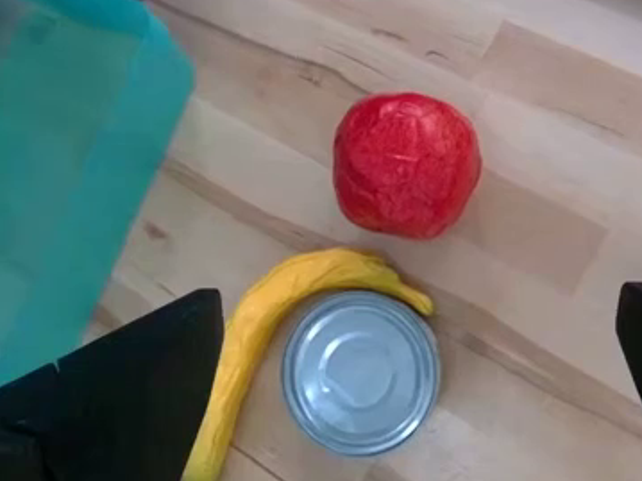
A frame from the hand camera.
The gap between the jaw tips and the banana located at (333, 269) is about 22 cm.
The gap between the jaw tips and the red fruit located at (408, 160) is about 17 cm.
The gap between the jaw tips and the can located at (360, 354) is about 21 cm.
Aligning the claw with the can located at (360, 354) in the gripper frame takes 2 cm to the left and 12 cm down.
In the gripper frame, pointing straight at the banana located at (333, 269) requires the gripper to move down.
